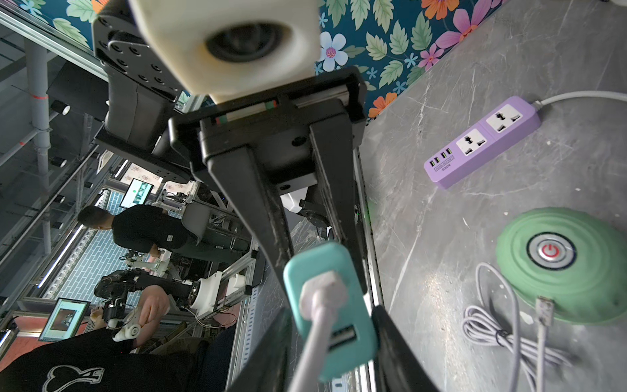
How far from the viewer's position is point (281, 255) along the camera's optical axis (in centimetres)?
10.8

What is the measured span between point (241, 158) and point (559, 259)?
24.6 centimetres

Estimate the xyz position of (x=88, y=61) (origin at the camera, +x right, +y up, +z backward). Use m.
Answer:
(-0.509, 0.285, -0.525)

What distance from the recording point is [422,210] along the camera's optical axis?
40.2 centimetres

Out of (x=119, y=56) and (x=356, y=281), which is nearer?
(x=356, y=281)

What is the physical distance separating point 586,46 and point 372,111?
1.440ft

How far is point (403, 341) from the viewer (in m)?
0.073

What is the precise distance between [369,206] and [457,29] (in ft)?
1.469

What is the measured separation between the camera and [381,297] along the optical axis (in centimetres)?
40.3

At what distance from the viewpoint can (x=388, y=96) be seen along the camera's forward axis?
25.13 inches

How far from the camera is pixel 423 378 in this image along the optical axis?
61 millimetres

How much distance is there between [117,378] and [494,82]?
1.263m

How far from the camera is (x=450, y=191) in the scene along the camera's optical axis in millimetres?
371

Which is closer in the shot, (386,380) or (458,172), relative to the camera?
(386,380)

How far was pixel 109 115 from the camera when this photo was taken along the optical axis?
261 mm

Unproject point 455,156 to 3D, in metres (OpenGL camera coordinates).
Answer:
(0.234, 0.061, -0.354)

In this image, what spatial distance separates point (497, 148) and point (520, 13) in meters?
0.281

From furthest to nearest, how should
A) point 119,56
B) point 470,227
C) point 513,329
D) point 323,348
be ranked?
point 470,227 → point 513,329 → point 119,56 → point 323,348

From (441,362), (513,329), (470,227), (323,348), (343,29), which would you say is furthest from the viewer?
(343,29)

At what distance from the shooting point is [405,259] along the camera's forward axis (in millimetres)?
392

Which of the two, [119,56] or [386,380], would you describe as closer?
[386,380]

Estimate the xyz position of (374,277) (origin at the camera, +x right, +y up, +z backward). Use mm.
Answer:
(121, -147, -428)

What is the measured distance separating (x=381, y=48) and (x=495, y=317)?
1.849 feet
